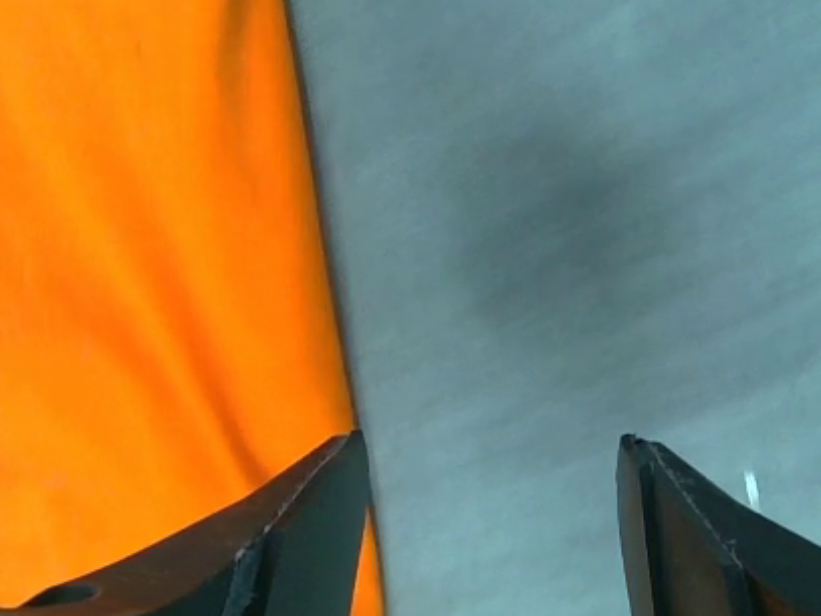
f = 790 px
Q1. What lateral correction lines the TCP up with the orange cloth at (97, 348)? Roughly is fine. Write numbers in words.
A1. Ten centimetres left

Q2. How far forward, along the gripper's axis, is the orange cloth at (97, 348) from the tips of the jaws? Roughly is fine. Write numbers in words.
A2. Five centimetres

